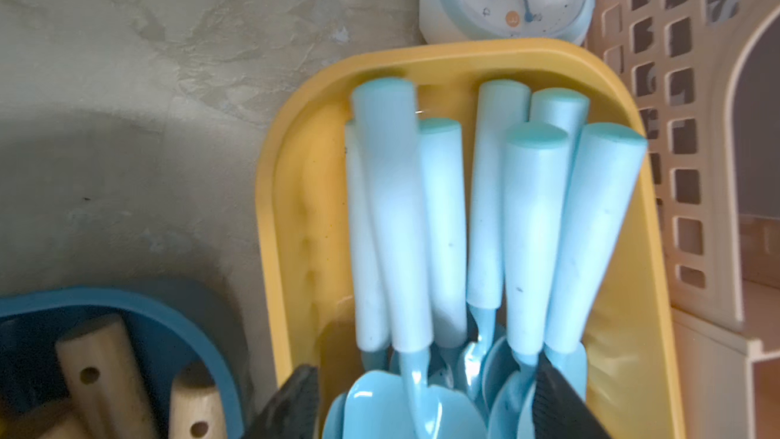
Suppose a sheet of paper hides the photo's right half. Would most of the handle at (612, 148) be hidden?

Yes

To tow the handle toward the nearer side edge of the picture, do you pull it right?

Yes

To spot the yellow tray at (616, 346) near the beginning of an edge-to-edge sweep of the photo, should the sweep begin at the left or right edge?

Right

